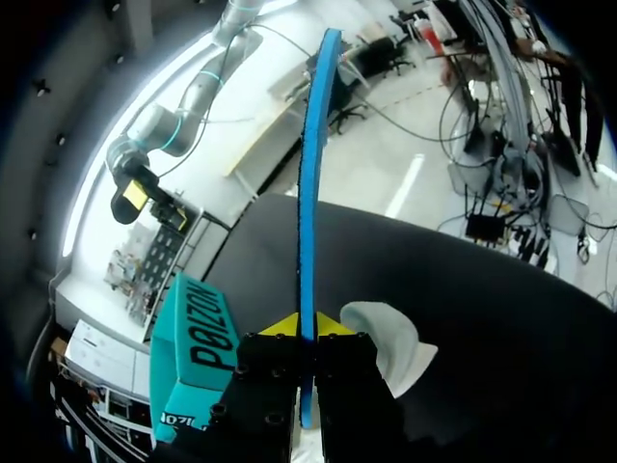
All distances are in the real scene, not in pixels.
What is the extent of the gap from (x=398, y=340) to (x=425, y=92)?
2.77 m

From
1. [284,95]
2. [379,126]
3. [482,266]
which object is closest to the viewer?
[482,266]

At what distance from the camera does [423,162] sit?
4.214ft

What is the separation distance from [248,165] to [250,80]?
1440mm

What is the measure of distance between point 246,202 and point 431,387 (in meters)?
3.11

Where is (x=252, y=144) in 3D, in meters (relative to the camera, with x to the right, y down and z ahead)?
(-0.712, -1.163, 2.310)

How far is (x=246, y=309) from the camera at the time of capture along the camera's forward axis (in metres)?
0.45

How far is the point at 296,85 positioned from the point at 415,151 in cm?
258.5

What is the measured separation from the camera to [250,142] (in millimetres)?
2485

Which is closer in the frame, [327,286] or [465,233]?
[327,286]

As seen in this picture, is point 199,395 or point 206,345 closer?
point 199,395

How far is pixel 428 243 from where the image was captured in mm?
240

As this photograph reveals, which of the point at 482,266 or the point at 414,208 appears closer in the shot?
the point at 482,266

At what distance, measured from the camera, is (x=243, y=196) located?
9.610 feet

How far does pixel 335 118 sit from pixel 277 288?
286.6cm

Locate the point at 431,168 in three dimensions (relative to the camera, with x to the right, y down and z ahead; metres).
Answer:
(0.877, -0.488, 1.208)

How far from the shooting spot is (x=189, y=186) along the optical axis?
2459 mm

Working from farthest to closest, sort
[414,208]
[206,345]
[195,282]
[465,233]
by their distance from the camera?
[414,208] → [465,233] → [195,282] → [206,345]

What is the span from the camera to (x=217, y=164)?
2585 millimetres

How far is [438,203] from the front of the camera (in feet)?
3.43

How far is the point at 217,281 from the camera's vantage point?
66.8cm

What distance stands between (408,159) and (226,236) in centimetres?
269.0

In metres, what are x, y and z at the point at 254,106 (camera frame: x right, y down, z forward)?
(-0.838, -1.994, 2.586)
